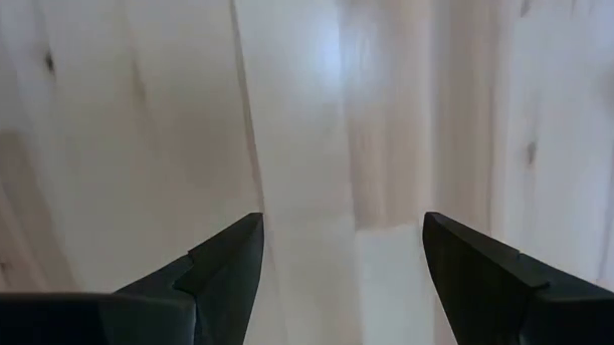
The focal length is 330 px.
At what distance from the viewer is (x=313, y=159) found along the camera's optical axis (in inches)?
6.17

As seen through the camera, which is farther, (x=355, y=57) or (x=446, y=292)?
(x=355, y=57)

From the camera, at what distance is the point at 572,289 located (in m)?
0.059

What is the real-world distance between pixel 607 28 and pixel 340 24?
139mm

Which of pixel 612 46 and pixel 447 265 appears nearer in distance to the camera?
pixel 447 265

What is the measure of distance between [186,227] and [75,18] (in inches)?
3.85

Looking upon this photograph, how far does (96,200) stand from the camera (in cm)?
14.7

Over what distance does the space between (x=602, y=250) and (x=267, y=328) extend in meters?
0.206

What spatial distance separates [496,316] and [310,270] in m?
0.110

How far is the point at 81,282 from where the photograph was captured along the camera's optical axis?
0.506 feet

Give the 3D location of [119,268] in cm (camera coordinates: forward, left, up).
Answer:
(15.5, 9.0, -4.6)

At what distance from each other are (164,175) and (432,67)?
5.33 inches

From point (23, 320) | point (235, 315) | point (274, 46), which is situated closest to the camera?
point (23, 320)

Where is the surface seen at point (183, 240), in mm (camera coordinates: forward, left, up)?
(156, 59, -33)

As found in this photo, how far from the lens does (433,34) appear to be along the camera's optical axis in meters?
0.151

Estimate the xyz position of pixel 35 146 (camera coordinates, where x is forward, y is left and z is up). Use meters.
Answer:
(0.138, 0.115, 0.011)

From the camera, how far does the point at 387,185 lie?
0.165m

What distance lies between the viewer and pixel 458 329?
0.276ft

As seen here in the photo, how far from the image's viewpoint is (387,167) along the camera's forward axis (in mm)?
163

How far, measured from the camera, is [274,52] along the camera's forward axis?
0.470ft

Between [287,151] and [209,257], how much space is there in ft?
0.285

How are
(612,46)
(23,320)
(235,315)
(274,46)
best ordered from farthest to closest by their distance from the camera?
1. (612,46)
2. (274,46)
3. (235,315)
4. (23,320)
